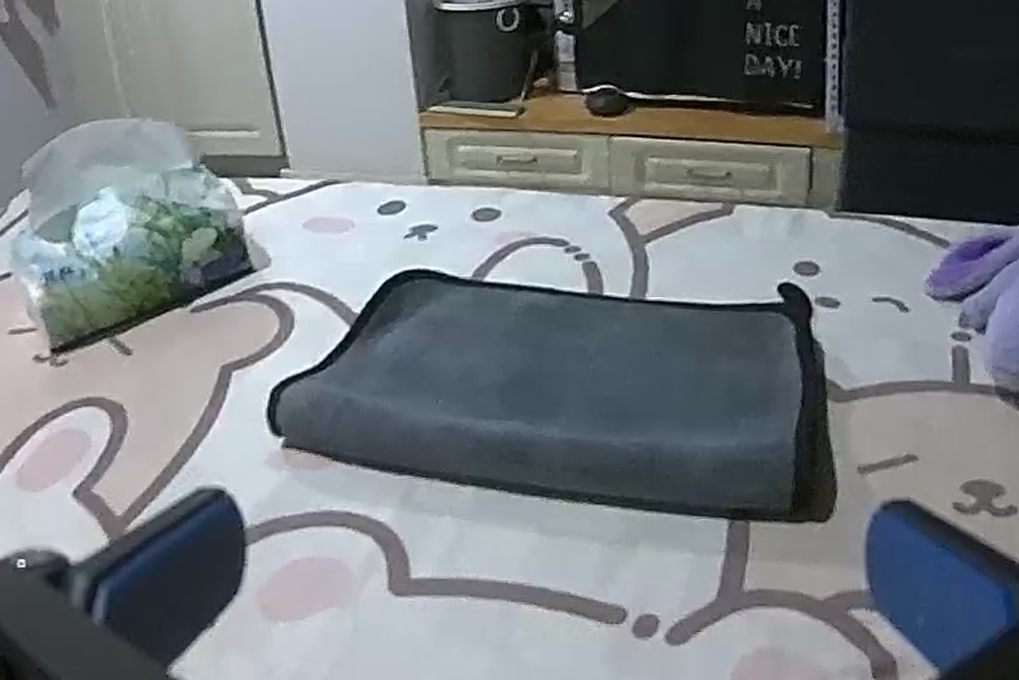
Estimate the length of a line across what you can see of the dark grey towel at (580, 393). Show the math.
Physical span ≈ 30.8 cm
Edge pixels: (281, 383), (824, 402)
Span in pixels = √((824 − 281)² + (402 − 383)²) = 543 px
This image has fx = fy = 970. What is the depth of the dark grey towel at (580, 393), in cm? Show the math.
Depth = focal length × physical span ÷ span in pixels = 970 × 30.8 ÷ 543 = 55.0 cm
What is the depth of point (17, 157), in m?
1.251
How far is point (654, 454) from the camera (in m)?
0.484
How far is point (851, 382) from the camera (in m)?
0.562
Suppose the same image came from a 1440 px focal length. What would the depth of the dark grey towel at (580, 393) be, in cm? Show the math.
Depth = focal length × physical span ÷ span in pixels = 1440 × 30.8 ÷ 543 = 81.7 cm
